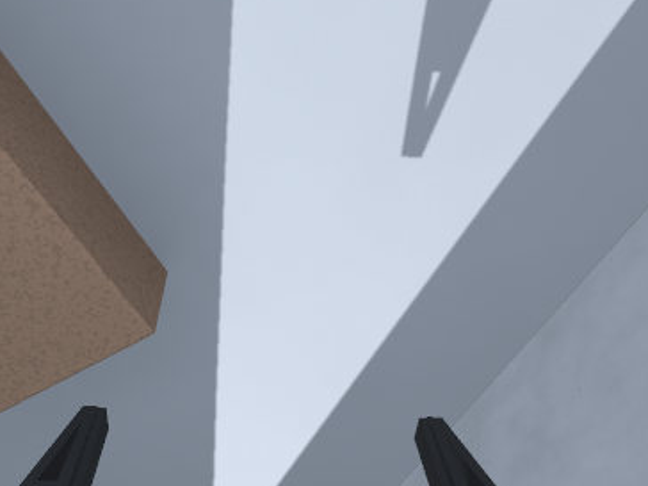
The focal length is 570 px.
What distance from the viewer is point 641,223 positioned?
0.38 meters

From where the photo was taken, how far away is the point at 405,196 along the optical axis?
0.478 ft

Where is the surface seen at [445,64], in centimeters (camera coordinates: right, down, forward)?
(2.6, -3.8, 13.3)

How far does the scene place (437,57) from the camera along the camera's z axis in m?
0.13

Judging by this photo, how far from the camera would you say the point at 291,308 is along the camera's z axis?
156mm

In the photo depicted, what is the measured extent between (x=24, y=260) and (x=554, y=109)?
0.395 feet

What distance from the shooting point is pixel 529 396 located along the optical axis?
393mm

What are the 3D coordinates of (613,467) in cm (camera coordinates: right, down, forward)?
(15.5, 12.2, 31.9)

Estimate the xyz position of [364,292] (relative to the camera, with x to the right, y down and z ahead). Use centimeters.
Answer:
(1.0, 1.4, 15.6)

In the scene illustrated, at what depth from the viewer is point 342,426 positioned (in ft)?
0.58

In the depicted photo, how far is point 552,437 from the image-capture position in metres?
0.36

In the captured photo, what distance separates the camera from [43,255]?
0.354 feet

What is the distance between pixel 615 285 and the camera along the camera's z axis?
375 millimetres
